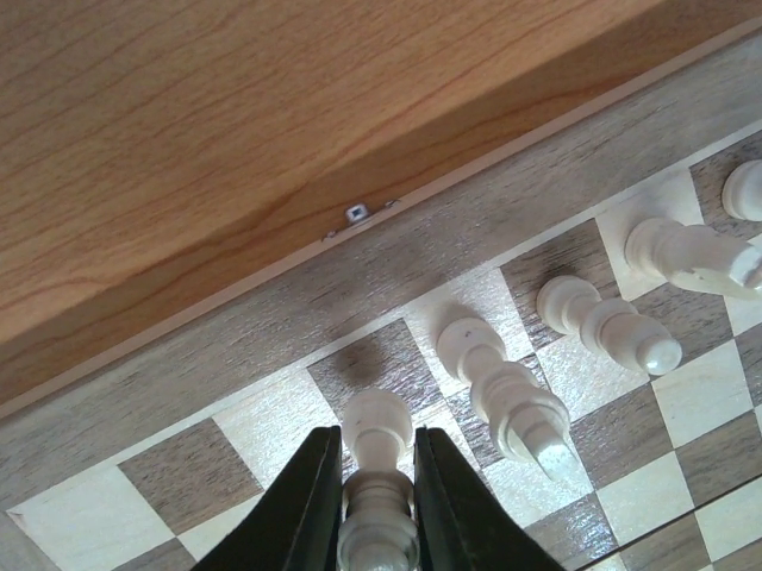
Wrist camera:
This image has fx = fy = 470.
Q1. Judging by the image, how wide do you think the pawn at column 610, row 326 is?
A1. Approximately 1.4 cm.

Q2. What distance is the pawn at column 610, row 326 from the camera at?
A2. Approximately 10.7 cm.

